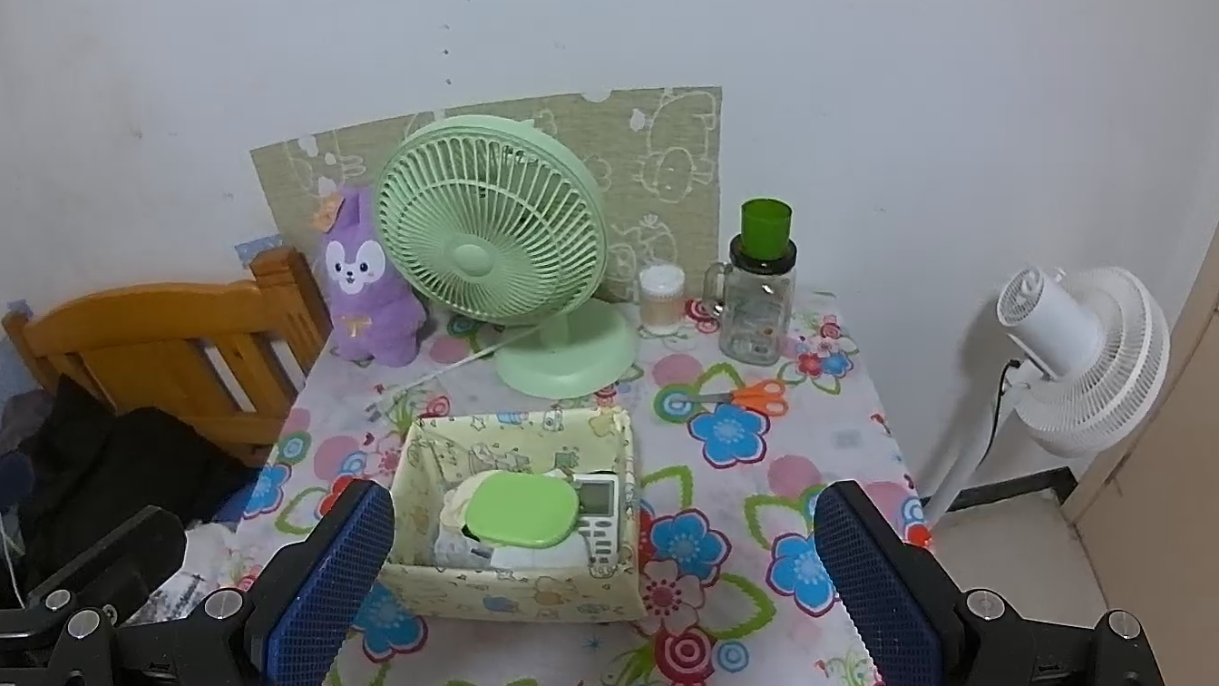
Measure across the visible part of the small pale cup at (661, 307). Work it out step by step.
Physical size ≈ 8.5 cm
Opposite edges: (661, 264), (661, 333)
Apparent size = 333 - 264 = 69 px
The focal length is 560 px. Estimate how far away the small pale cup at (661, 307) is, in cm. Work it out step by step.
Distance = focal length × physical size / apparent size = 560 × 8.5 / 69 = 69.0 cm
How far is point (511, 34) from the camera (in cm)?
53.6
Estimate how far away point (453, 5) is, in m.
0.511
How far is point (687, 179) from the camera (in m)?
0.647
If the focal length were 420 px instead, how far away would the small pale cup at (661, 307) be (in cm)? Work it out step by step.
Distance = focal length × physical size / apparent size = 420 × 8.5 / 69 = 51.7 cm
